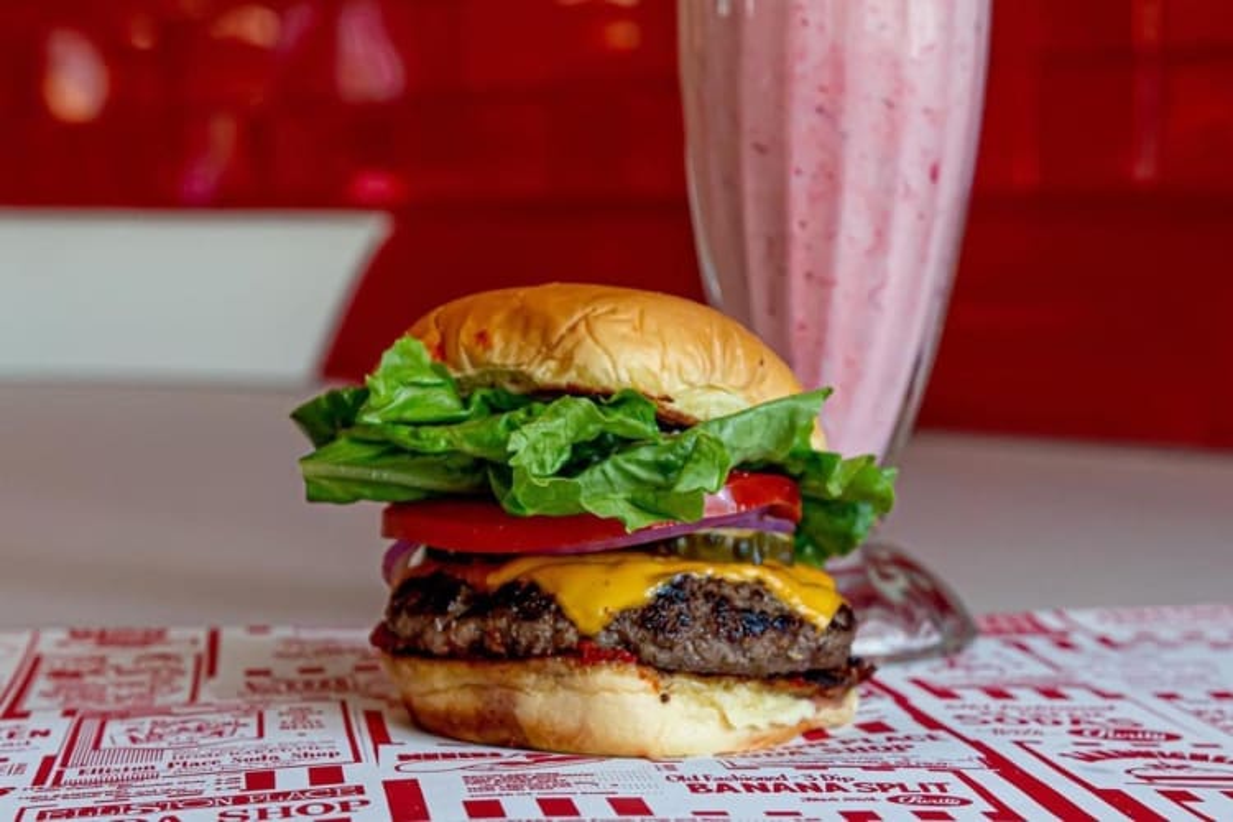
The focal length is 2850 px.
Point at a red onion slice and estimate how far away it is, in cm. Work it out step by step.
Position in the image: (635, 538)
Edges: (382, 564), (793, 521)
Apparent span = sqrt((793 - 382)^2 + (564 - 521)^2) = 413 px
Real span: about 10.0 cm
Depth = focal length * real span / apparent span = 2850 * 10.0 / 413 = 69.0 cm
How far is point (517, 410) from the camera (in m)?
0.65
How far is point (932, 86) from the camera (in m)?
0.79
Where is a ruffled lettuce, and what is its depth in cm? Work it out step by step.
Position in the image: (572, 451)
Edges: (296, 421), (893, 485)
Apparent span = sqrt((893 - 296)^2 + (485 - 421)^2) = 600 px
Real span: about 13.9 cm
Depth = focal length * real span / apparent span = 2850 * 13.9 / 600 = 66.0 cm
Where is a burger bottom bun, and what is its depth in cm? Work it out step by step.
Position in the image: (607, 707)
Edges: (403, 694), (850, 720)
Apparent span = sqrt((850 - 403)^2 + (720 - 694)^2) = 448 px
Real span: about 10.3 cm
Depth = focal length * real span / apparent span = 2850 * 10.3 / 448 = 65.5 cm
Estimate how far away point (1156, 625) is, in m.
0.83
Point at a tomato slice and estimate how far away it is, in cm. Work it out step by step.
Position in the image: (576, 528)
Edges: (385, 535), (799, 502)
Apparent span = sqrt((799 - 385)^2 + (535 - 502)^2) = 415 px
Real span: about 9.7 cm
Depth = focal length * real span / apparent span = 2850 * 9.7 / 415 = 66.6 cm
